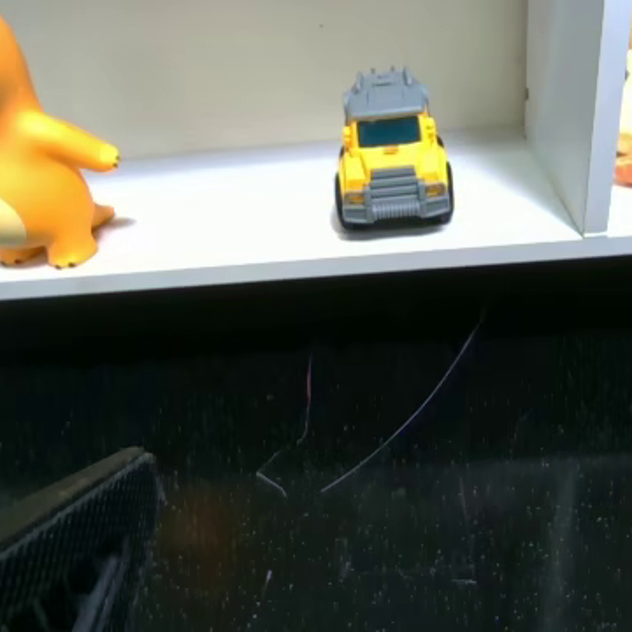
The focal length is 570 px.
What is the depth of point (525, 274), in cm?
45.2
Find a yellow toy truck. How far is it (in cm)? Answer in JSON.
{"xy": [395, 169], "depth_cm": 26.6}
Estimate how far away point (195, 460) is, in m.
0.315
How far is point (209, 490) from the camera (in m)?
0.296
